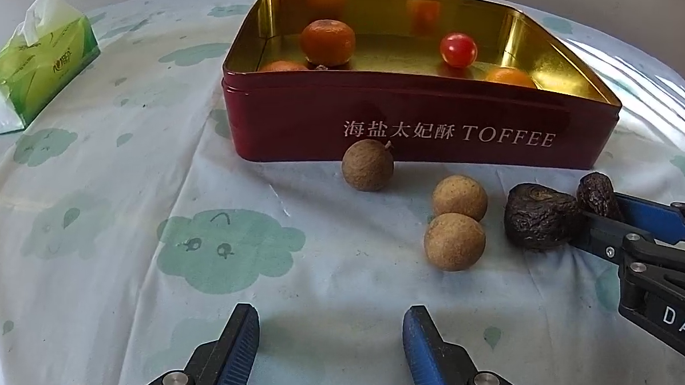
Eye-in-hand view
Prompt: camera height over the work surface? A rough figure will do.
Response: 12 cm

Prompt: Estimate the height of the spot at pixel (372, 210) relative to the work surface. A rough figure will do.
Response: 0 cm

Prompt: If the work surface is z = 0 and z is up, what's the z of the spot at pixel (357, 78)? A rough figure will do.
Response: 5 cm

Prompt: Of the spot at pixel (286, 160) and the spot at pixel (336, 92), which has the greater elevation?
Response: the spot at pixel (336, 92)

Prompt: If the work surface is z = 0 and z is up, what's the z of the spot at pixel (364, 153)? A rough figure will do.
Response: 2 cm

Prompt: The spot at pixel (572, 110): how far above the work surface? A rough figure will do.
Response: 4 cm

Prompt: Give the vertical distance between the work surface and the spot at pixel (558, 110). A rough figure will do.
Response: 4 cm

